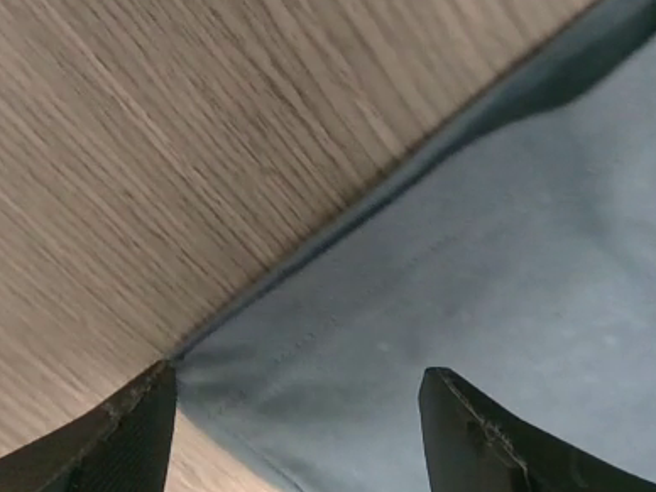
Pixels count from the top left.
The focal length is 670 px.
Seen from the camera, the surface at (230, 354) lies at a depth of 152 millimeters.
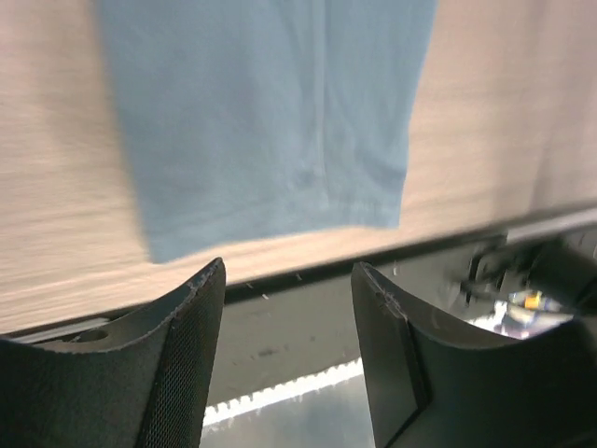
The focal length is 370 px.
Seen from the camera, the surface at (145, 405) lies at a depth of 68 millimeters.
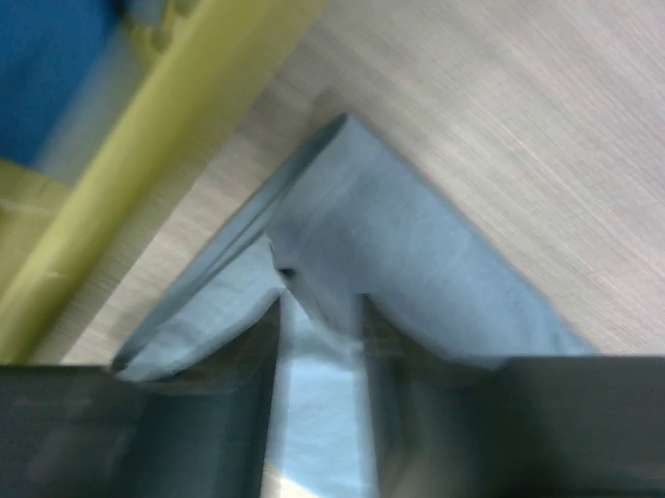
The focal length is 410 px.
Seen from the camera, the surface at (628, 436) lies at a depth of 31 millimeters.
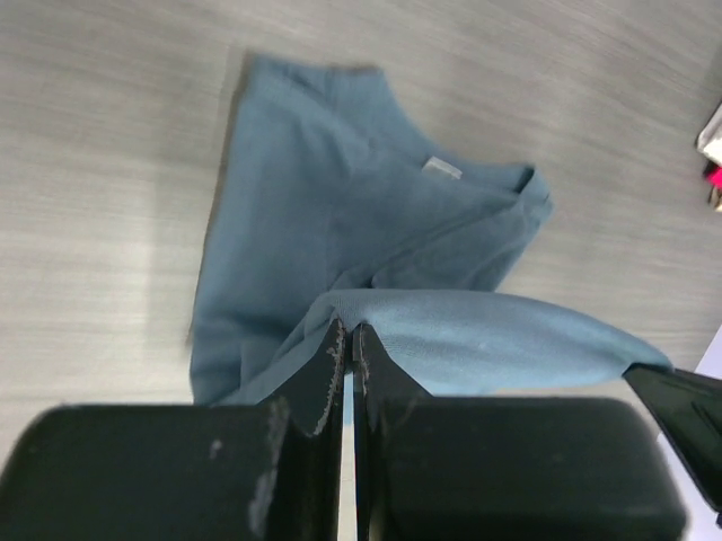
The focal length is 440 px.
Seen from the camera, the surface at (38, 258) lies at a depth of 233 millimeters.
